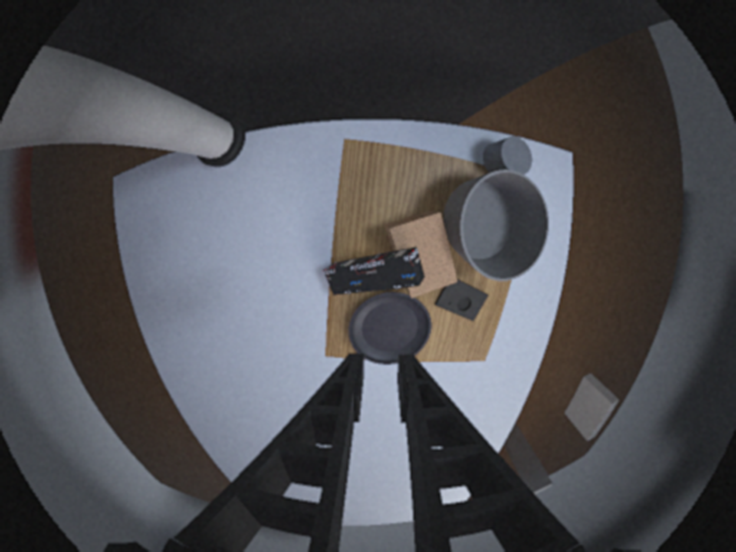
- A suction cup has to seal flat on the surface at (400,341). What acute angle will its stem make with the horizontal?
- 88 deg
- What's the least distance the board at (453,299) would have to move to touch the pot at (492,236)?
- 37 mm
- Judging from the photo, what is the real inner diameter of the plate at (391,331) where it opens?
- 132 mm
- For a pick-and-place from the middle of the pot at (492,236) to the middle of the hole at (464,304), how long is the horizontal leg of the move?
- 145 mm
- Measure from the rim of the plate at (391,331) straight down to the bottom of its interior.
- 11 mm
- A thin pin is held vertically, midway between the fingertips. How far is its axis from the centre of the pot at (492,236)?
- 200 mm
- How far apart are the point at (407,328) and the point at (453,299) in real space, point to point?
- 93 mm
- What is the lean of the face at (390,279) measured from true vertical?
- 59 deg
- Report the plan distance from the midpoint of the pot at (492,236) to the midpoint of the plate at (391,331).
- 238 mm
